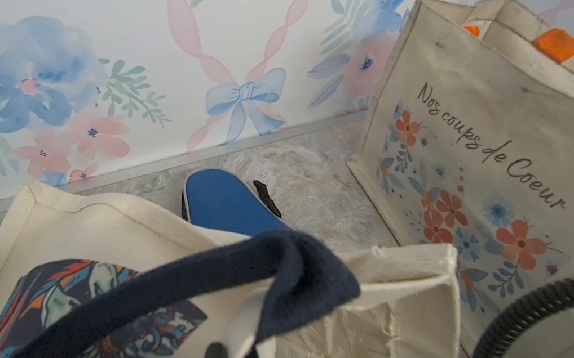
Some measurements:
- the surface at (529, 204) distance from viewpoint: 38.0 cm
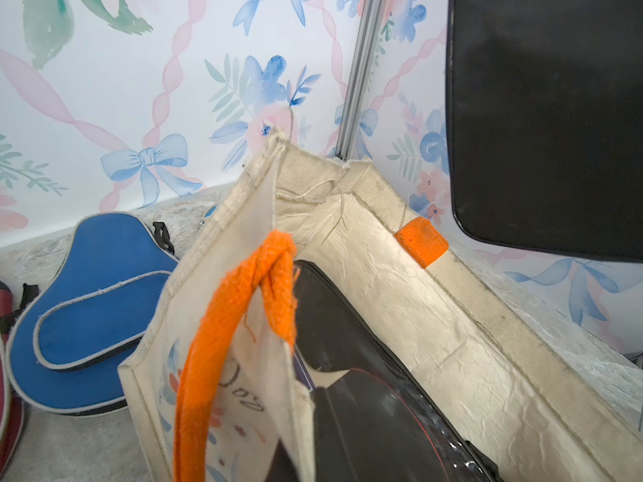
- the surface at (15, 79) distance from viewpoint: 32.6 cm
